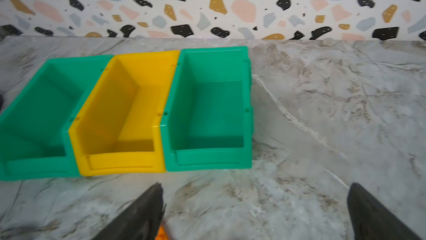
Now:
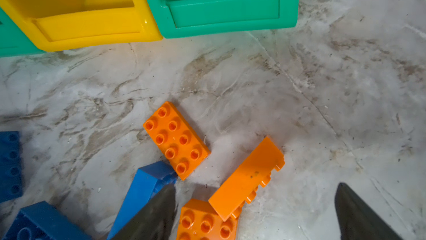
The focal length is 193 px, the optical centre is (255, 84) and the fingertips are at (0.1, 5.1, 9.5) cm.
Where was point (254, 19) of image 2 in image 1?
[225, 163]
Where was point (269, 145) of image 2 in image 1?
out of view
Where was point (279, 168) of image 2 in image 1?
out of view
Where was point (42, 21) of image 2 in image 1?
[92, 157]
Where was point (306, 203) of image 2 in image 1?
out of view
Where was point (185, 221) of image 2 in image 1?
out of view
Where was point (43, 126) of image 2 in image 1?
[51, 239]
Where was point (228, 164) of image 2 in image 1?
out of view
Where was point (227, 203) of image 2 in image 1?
out of view
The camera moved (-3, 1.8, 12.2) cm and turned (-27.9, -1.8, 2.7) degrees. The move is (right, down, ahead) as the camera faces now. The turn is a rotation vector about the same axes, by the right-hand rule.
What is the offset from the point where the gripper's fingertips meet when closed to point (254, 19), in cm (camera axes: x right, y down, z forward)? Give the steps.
Same point in image 1: (225, 163)
Lens distortion: small, but non-square pixels can throw off triangulation
Depth by eye: about 16.7 cm
Right of the camera: about -0.1 cm
Down from the camera: about -5.3 cm
From the fingertips = (right, down, depth) - fingertips = (-0.1, -5.3, 16.7) - (0.1, 5.1, 9.5) = (-0.2, -10.4, 7.2) cm
Would the fingertips close on that exact spot? no
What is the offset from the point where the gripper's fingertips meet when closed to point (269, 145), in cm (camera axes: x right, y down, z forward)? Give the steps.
Same point in image 1: out of view, so can't triangulate
Depth by eye: about 15.0 cm
Right of the camera: about 1.1 cm
Down from the camera: about 4.4 cm
From the fingertips = (right, down, depth) - fingertips = (1.1, 4.4, 15.0) - (0.1, 5.1, 9.5) = (1.0, -0.7, 5.5) cm
Would the fingertips close on that exact spot? no
